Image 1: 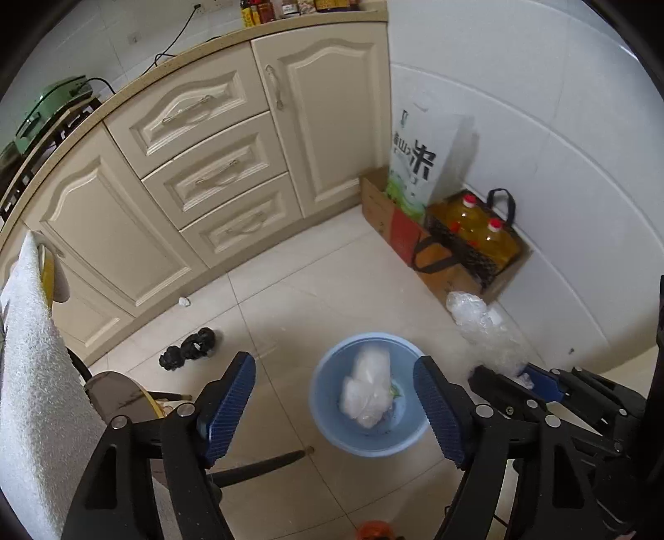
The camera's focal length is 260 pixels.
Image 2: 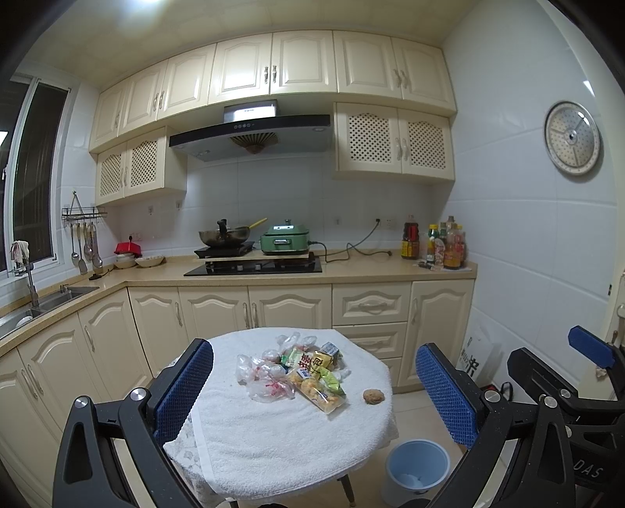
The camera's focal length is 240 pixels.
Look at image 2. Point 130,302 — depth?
112.7 centimeters
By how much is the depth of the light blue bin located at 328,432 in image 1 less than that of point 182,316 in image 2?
68.2 centimeters
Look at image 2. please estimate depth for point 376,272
115.2 centimeters
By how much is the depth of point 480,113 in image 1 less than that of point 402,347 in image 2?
75.0 centimeters
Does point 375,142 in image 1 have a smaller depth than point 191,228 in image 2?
yes
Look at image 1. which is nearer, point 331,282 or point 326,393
point 326,393
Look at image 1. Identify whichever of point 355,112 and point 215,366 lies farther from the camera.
point 215,366
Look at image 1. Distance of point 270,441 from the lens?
67.8 centimeters
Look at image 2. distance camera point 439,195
149.8 centimeters
